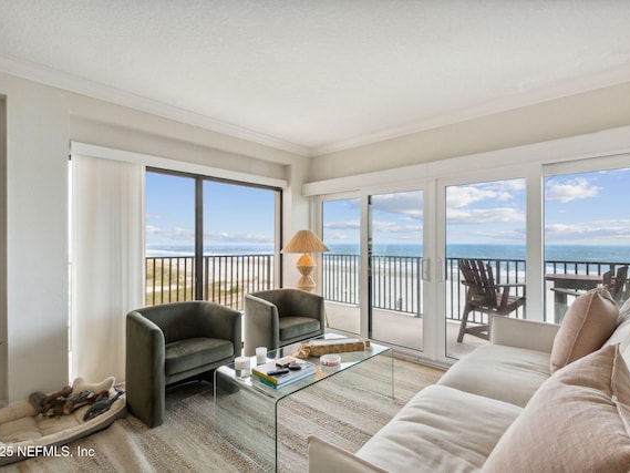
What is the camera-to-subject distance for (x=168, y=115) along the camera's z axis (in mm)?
3243

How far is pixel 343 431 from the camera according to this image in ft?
7.20

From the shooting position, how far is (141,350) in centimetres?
237

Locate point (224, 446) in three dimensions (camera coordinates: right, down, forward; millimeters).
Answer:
(-562, 1311, 2080)

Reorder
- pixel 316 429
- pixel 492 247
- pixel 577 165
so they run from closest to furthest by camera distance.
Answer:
pixel 316 429
pixel 577 165
pixel 492 247

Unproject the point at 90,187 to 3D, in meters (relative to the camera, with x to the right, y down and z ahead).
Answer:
(-1.93, -0.42, 2.92)

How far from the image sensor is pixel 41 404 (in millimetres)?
2422

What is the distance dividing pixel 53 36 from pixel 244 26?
1235 mm

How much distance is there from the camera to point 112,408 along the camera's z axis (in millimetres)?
2382

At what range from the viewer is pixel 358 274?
4135mm

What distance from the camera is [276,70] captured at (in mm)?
2497

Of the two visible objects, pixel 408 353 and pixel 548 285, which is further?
pixel 408 353

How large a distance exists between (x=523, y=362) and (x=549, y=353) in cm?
37

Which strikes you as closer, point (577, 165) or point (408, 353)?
point (577, 165)

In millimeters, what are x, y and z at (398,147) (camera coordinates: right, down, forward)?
(953, -1011, 3741)

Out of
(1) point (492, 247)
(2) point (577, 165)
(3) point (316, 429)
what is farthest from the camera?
(1) point (492, 247)

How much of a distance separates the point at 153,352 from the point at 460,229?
2.88 meters

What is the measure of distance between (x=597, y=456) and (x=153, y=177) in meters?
3.73

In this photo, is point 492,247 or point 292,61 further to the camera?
point 492,247

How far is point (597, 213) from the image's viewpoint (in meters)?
2.59

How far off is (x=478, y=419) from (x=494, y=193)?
7.53 feet

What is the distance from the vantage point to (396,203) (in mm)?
3782

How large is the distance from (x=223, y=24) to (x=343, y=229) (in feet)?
9.17
